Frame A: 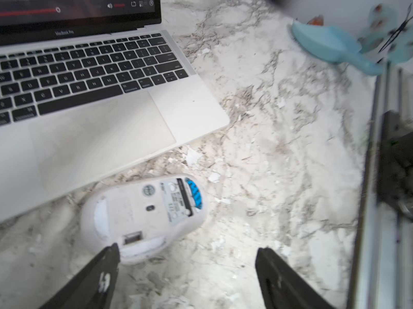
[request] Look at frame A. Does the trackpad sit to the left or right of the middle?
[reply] Left.
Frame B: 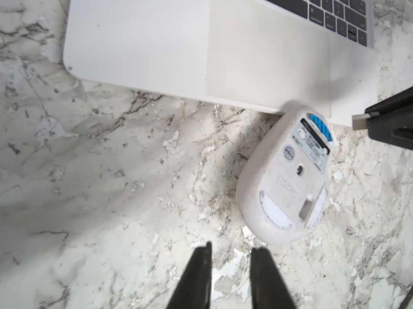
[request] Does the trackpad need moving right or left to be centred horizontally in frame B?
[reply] Left.
